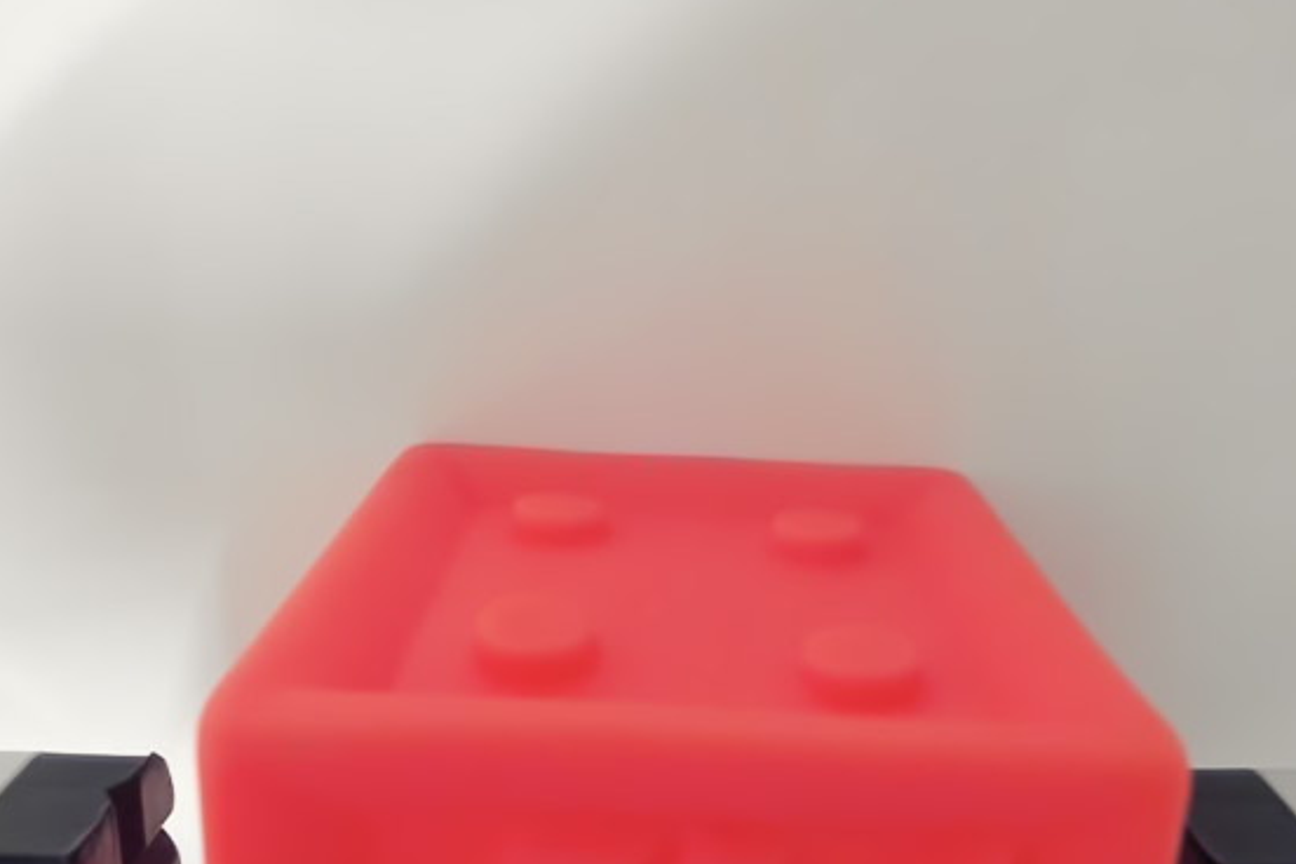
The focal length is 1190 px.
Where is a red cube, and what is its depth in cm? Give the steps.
Position in the image: (609, 747)
Edges: (203, 743), (1177, 743)
Size in the image = 1177 - 203 = 974 px
Actual size ~ 5.4 cm
Distance = focal length * actual size / size in the image = 1190 * 5.4 / 974 = 6.6 cm
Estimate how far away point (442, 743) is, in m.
0.066
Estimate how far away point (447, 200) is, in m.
0.102
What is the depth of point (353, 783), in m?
0.065
